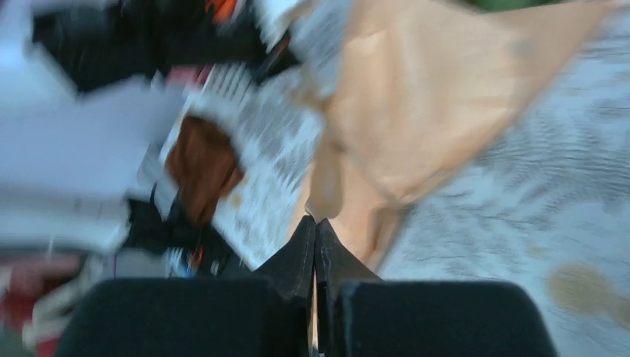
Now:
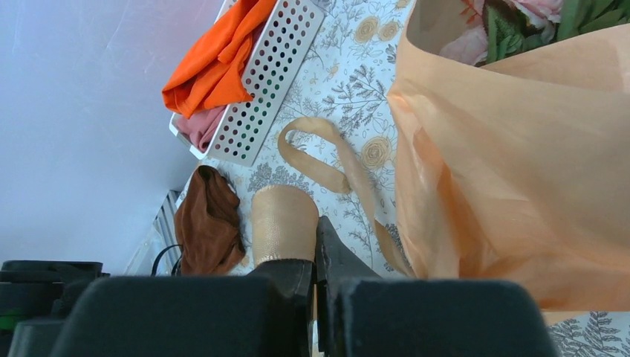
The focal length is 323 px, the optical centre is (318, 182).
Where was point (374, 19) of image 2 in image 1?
out of view
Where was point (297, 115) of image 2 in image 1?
hidden
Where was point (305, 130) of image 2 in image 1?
hidden
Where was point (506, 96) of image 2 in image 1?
out of view
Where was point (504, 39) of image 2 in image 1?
out of view
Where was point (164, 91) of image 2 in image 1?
hidden
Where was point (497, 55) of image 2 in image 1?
out of view
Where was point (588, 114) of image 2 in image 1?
out of view
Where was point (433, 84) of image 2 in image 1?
out of view
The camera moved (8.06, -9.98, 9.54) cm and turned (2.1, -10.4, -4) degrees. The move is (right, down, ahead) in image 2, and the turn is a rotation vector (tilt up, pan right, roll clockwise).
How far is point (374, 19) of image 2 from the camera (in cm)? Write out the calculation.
Same point in image 1: out of view, so can't triangulate
Estimated depth ≈ 41.8 cm
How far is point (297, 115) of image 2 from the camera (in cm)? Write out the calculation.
Same point in image 1: hidden, so can't triangulate
Estimated depth ≈ 47.4 cm
